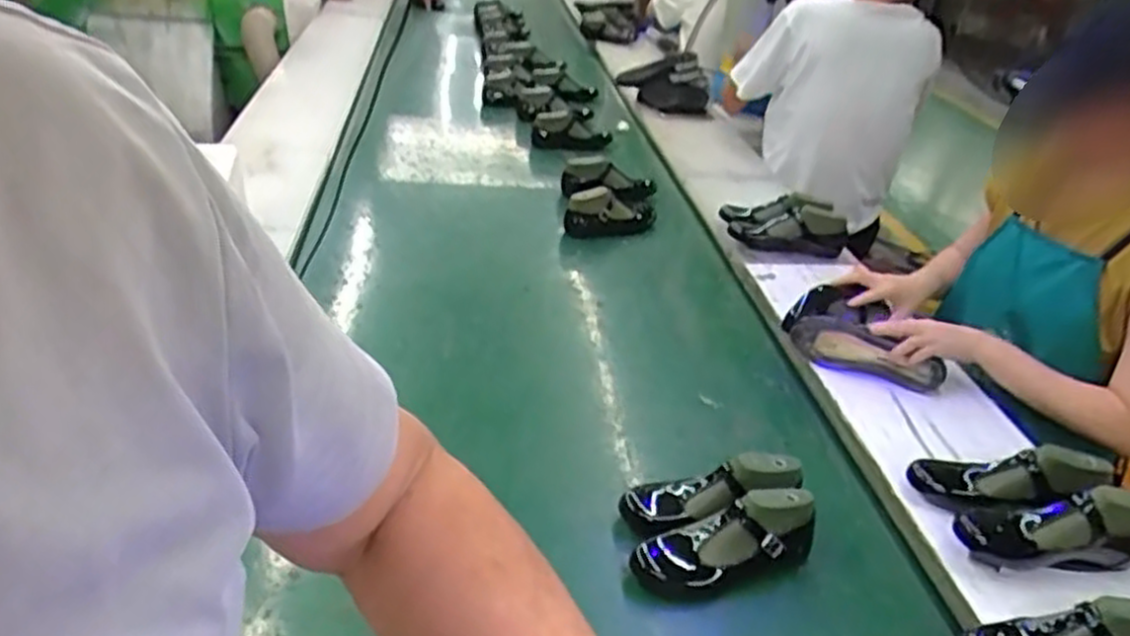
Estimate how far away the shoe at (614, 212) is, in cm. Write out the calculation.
Edges: (563, 218), (655, 212)
True span across the view ≈ 21.4 cm
Span in the image = sqrt((655 - 563)^2 + (218 - 212)^2) = 92 px
Focal length ≈ 790 px
Distance from the camera = focal length * true span / span in the image = 790 * 21.4 / 92 = 183.8 cm
